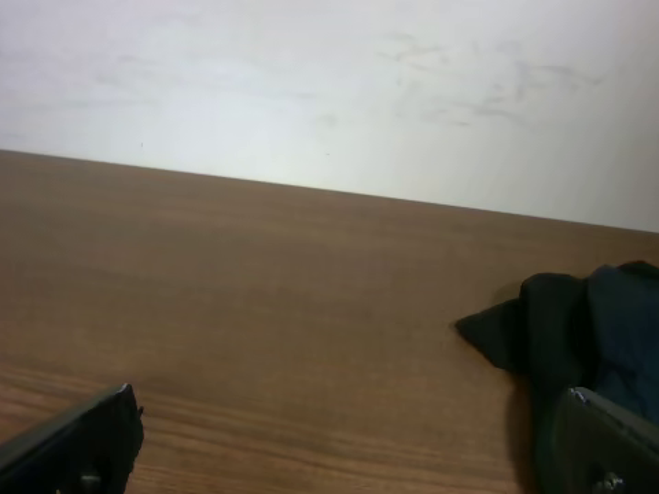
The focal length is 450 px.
I need to know: is the surface at (640, 250) over 70 cm from the camera?
No.
Need the closer of the surface at (116, 122) and the surface at (621, 361) to the camera.
The surface at (621, 361).
How far does the camera sit from the surface at (394, 132)?
Approximately 57.6 cm.
Tell me the distance between the surface at (273, 114) and the surface at (621, 361).
Approximately 47.3 cm.
